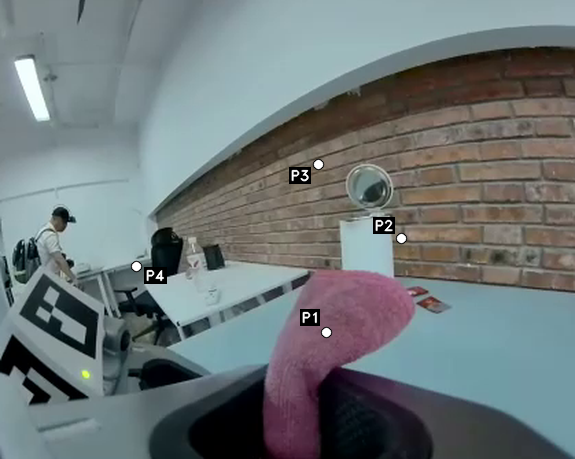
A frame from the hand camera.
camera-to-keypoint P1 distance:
81 millimeters
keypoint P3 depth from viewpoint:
861 millimeters
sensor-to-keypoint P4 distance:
3149 millimeters
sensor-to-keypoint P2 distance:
639 millimeters
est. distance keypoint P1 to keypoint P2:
666 millimeters
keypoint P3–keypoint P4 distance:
3700 millimeters
